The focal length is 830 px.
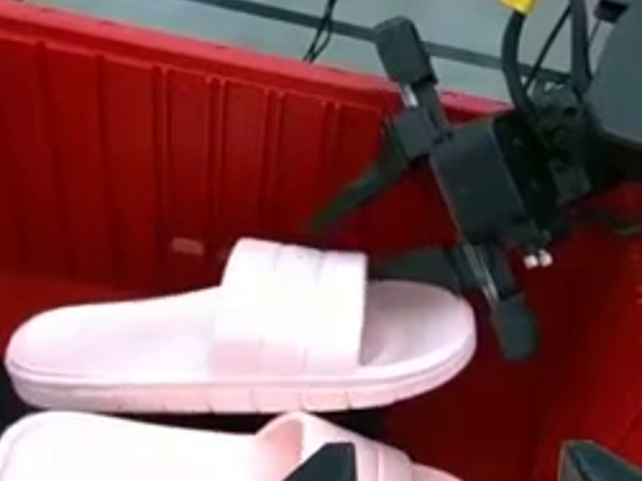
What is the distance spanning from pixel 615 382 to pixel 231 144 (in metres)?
0.25

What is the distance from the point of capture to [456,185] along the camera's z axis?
0.37 meters

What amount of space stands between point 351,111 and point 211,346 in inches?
5.90

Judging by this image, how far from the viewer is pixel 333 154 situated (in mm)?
479

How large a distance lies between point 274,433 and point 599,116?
21.3 centimetres

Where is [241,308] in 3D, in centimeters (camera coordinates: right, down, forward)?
(-3.8, 3.4, 41.0)

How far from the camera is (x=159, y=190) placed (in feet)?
1.71

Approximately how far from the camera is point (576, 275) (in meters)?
0.48

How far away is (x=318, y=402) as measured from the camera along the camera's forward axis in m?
0.41

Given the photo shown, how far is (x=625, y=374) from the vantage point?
37.6 cm

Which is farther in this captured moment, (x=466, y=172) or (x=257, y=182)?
(x=257, y=182)

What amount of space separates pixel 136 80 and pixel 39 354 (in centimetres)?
15.7

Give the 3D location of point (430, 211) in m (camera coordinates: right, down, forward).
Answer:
(0.065, -0.016, 0.486)

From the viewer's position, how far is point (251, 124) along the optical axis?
1.567 feet

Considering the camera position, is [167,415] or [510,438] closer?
[167,415]

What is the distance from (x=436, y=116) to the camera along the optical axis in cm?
41.2

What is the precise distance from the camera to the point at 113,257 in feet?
1.86

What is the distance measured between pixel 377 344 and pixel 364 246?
0.358ft

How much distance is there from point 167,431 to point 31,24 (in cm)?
23.1

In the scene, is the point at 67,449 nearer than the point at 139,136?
Yes

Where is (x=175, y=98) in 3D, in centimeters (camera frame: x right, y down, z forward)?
(-7.9, -7.7, 47.7)
